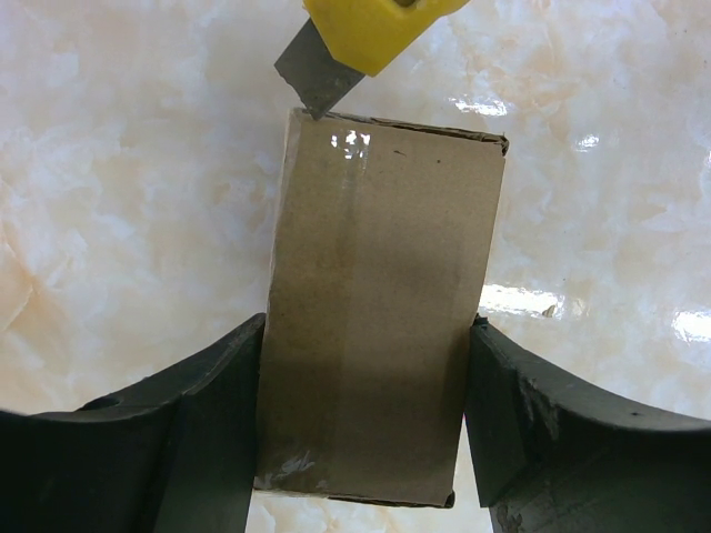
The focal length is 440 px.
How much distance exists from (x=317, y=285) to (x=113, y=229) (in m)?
0.156

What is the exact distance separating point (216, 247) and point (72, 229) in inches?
2.91

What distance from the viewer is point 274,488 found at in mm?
122

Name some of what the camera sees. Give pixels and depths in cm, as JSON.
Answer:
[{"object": "box", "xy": [383, 255], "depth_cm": 11.7}, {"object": "grey blade", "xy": [313, 76], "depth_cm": 9.9}]

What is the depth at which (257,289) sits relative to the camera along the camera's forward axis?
0.735ft

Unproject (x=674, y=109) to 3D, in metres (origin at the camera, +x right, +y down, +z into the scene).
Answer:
(0.160, -0.080, 0.219)

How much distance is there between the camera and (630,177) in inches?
8.72

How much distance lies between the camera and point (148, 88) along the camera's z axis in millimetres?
214

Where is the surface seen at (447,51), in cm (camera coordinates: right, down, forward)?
(4.3, -10.7, 21.5)

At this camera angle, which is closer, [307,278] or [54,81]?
[307,278]

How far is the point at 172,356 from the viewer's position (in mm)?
227

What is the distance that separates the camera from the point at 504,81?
21.6cm

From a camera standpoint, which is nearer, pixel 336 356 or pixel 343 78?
pixel 343 78

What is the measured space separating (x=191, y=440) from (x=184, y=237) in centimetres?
16.2

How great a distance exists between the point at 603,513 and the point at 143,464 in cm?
6.6

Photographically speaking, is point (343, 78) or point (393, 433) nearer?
point (343, 78)

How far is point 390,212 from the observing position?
4.56 inches

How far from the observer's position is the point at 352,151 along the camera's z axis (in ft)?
0.374
